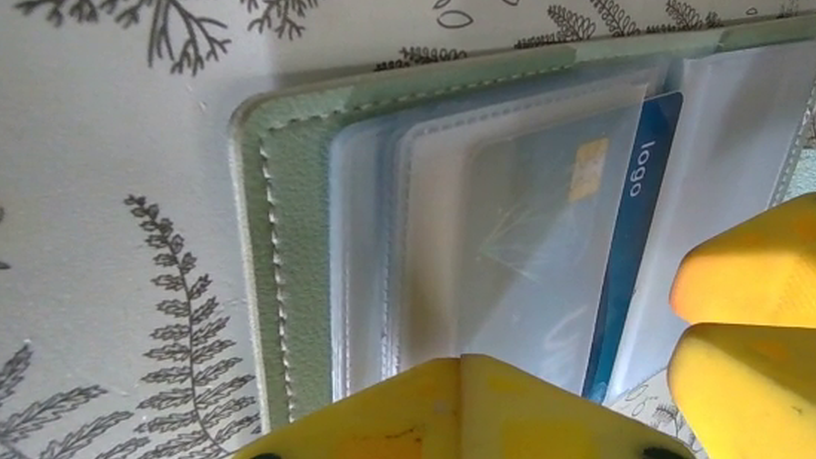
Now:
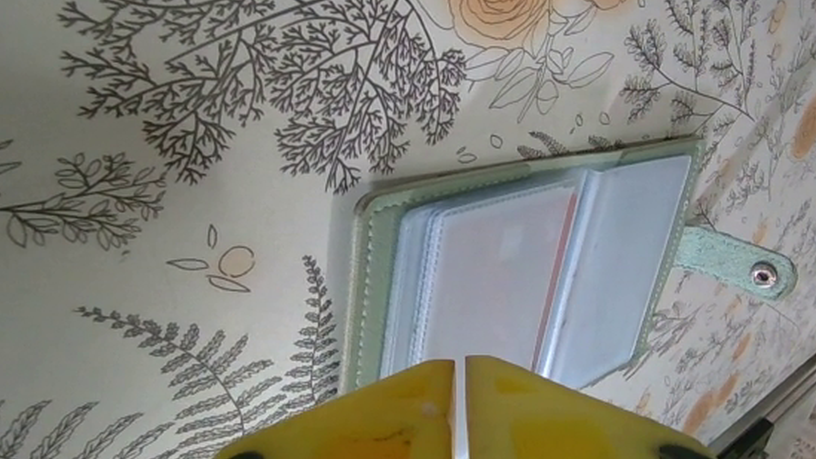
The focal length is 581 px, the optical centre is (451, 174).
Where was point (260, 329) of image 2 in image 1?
[58, 334]
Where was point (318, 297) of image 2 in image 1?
[180, 274]
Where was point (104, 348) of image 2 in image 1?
out of view
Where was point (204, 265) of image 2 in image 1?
out of view
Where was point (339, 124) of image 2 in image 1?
out of view
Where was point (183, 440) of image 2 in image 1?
out of view
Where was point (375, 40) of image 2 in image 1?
out of view
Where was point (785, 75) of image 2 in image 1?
out of view
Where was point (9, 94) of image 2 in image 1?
out of view
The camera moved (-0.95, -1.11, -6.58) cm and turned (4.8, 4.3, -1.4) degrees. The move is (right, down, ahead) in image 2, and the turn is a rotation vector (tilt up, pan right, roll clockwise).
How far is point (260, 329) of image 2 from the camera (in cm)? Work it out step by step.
Same point in image 1: (58, 334)
Lens distortion: small
With the camera's turn undone = (58, 334) rotated by (-4.8, -4.3, 1.4) degrees = (-26, 388)
Shift in x = -26 - 260 = -286 px
Pixels from centre = -26 - 451 = -477 px
Depth = (focal length * move right - pixels from centre * move ahead) / shift = (581 * (-0.95) - (-477) * (-6.58)) / (-286) = (-551.95 - 3138.66) / (-286) = -3690.61 / (-286) = 12.9 cm
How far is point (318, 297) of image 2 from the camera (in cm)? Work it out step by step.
Same point in image 1: (180, 274)
Lens distortion: small
With the camera's turn undone = (180, 274) rotated by (-4.8, -4.3, 1.4) degrees = (116, 322)
Shift in x = 116 - 318 = -202 px
Pixels from centre = 116 - 451 = -335 px
Depth = (focal length * move right - pixels from centre * move ahead) / shift = (581 * (-0.95) - (-335) * (-6.58)) / (-202) = (-551.95 - 2204.3) / (-202) = -2756.25 / (-202) = 13.6 cm
